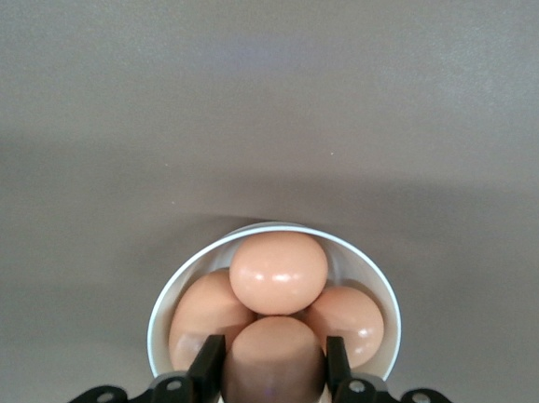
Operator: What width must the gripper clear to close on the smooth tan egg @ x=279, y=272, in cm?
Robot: 4.4 cm
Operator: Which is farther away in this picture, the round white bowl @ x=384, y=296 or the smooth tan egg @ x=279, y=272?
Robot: the round white bowl
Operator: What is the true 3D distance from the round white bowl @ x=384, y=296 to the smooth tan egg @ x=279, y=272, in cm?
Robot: 5.9 cm
